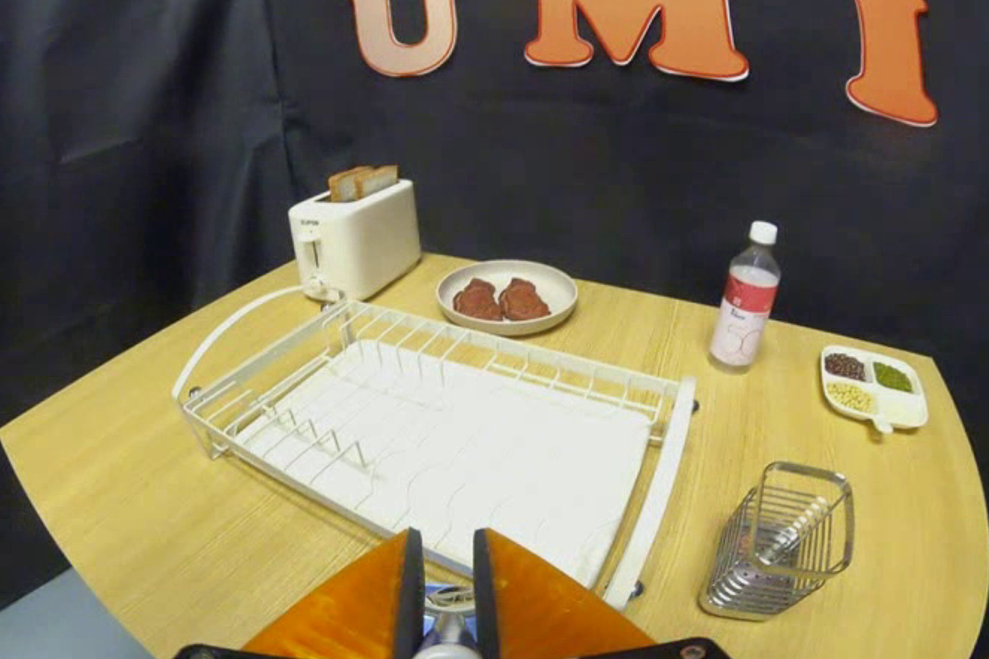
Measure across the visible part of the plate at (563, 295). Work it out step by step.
Physical size: about 19.3 cm
Opposite edges: (436, 298), (578, 298)
Size in pixels = 578 - 436 = 142 px
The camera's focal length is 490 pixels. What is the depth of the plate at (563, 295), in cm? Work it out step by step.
Depth = focal length * physical size / size in pixels = 490 * 19.3 / 142 = 66.6 cm
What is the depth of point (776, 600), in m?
0.215
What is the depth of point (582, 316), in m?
0.642
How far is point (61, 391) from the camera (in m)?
0.506
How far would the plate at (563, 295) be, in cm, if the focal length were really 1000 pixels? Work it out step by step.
Depth = focal length * physical size / size in pixels = 1000 * 19.3 / 142 = 135.9 cm
